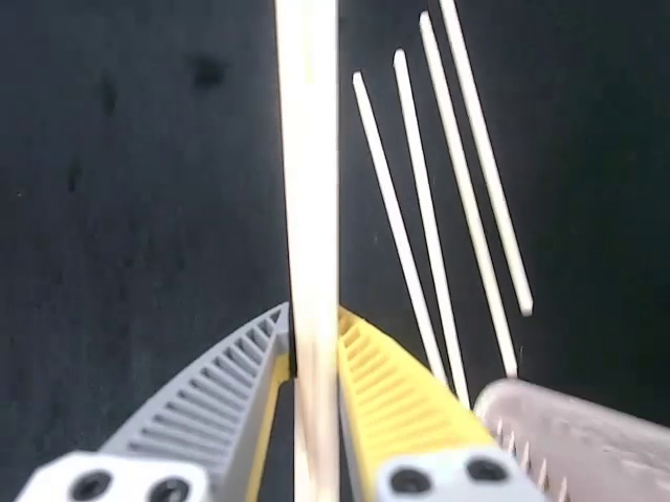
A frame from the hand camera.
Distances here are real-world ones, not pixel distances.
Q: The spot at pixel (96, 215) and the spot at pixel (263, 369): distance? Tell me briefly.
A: It's about 192 millimeters.
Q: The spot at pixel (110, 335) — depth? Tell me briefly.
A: Depth: 253 millimeters.
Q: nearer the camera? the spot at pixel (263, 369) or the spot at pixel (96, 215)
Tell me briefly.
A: I'd say the spot at pixel (263, 369).
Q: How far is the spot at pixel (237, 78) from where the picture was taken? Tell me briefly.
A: Maybe 256 millimeters.
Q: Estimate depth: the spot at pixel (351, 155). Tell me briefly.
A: The camera is 256 millimeters from the spot at pixel (351, 155).
